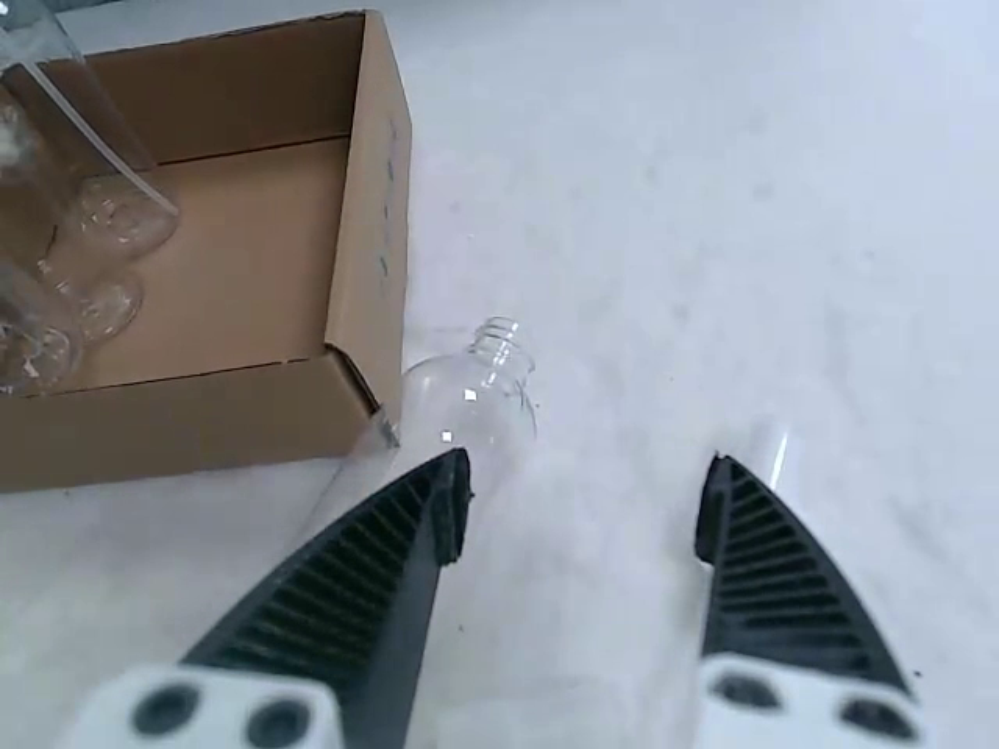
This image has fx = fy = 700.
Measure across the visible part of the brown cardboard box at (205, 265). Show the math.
Physical size ≈ 14.9 cm
Endpoints: (205, 38), (205, 468)
Size in pixels = 468 - 38 = 430 px
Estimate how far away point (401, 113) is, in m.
0.278
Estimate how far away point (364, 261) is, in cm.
20.1
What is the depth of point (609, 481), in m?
0.202
